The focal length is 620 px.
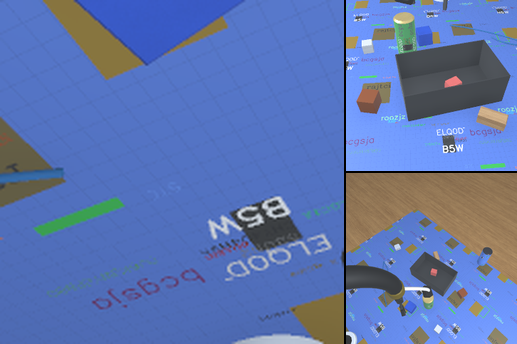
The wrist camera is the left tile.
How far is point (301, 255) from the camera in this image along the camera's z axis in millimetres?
332

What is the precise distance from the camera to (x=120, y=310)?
1.206ft

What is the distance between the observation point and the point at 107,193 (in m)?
0.288

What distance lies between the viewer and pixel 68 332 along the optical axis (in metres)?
0.385

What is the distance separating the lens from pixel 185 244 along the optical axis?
32.1cm

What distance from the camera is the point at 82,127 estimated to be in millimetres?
255
